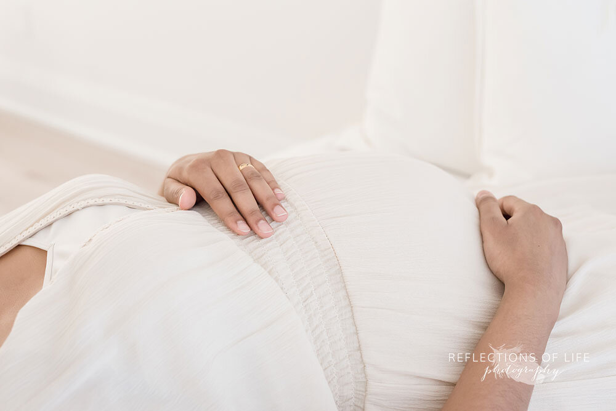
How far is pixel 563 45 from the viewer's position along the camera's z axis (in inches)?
43.0

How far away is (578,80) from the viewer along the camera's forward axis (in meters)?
1.09

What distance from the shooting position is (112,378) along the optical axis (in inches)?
20.4

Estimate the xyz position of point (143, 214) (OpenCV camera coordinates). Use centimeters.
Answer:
(-20, 1, 66)

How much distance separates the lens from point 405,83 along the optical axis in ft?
4.38

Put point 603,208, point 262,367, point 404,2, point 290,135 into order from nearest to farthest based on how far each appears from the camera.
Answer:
1. point 262,367
2. point 603,208
3. point 404,2
4. point 290,135

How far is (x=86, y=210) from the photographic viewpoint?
0.71 meters

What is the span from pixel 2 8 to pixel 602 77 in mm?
3228

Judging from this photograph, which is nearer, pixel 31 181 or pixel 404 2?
pixel 404 2

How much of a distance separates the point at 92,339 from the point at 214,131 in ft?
6.53

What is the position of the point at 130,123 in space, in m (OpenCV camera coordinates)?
(-0.90, -0.42, 2.73)

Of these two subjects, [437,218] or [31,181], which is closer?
[437,218]

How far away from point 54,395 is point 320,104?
1690mm

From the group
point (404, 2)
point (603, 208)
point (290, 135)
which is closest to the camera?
point (603, 208)

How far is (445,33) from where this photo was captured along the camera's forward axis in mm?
1274

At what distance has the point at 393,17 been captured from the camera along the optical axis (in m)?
1.36

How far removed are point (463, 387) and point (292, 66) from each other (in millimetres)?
1654

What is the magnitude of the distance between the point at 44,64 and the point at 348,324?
2.99 meters

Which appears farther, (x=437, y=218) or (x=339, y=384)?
(x=437, y=218)

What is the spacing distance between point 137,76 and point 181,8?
488 millimetres

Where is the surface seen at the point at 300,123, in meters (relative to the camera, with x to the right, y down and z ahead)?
(-0.03, -0.33, 2.16)

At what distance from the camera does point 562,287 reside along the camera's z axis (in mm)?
740

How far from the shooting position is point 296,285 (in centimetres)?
65
